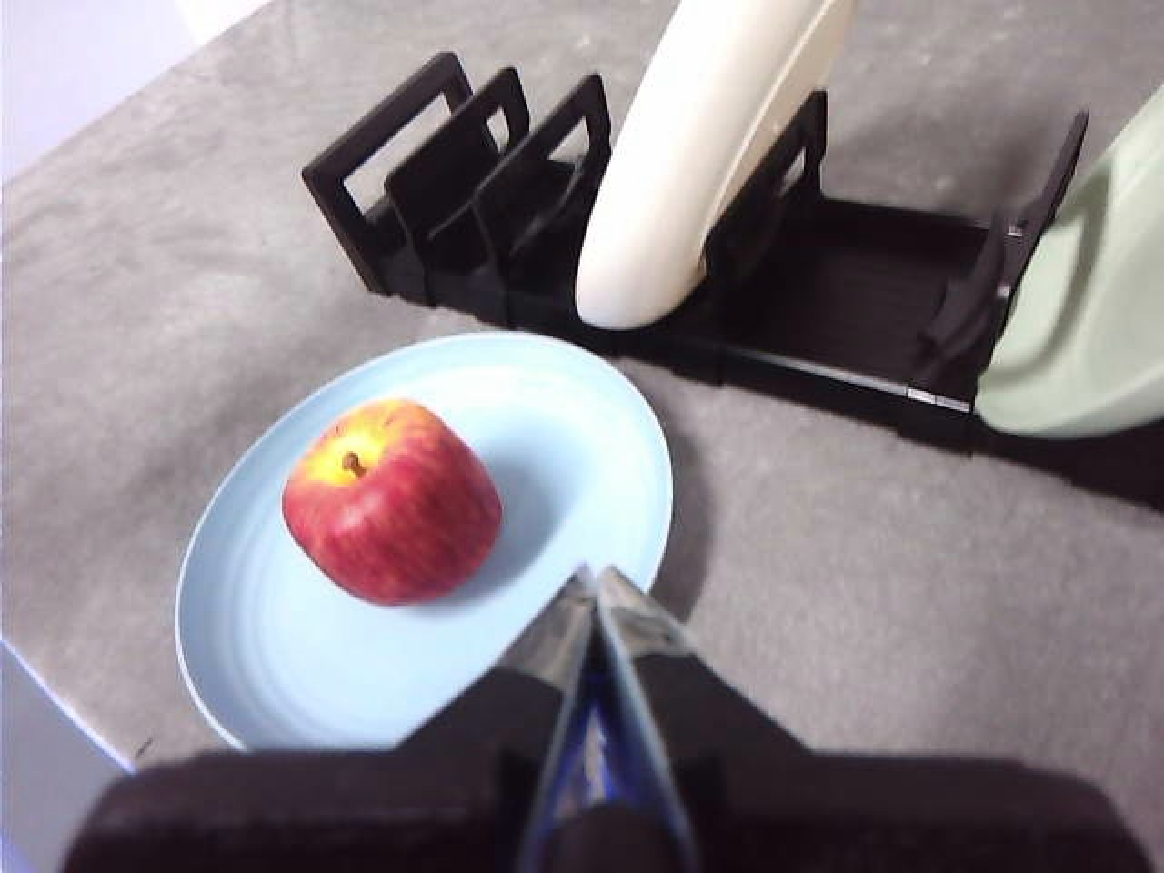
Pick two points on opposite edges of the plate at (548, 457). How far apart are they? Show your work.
Actual size ≈ 19.8 cm
Opposite edges: (182, 674), (639, 392)
Apparent size = √((639 − 182)² + (674 − 392)²) = 537 px
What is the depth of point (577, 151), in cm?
50.7
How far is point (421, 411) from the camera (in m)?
0.284
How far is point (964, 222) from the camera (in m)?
0.357
